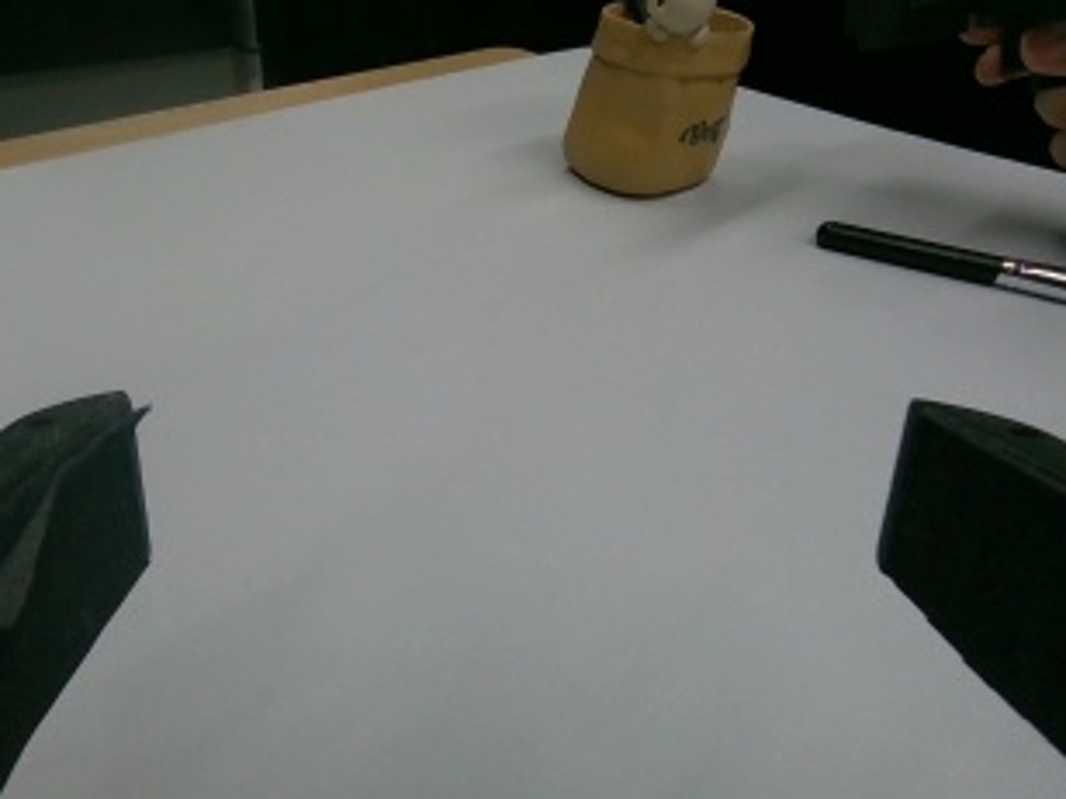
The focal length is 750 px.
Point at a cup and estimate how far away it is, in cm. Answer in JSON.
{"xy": [659, 88], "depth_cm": 34.6}
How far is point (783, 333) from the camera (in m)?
0.288
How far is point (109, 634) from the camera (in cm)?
16.9
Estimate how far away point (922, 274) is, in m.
0.333
